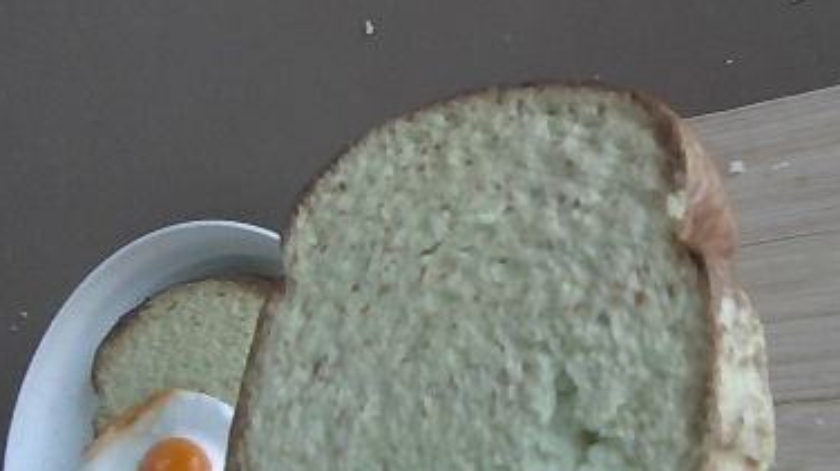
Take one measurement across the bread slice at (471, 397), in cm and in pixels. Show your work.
Actual size: about 9.4 cm
Opposite edges: (240, 397), (771, 397)
Size in pixels = 771 - 240 = 531 px
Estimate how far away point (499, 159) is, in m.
0.175
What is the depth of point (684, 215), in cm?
15.7
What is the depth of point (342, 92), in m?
0.393
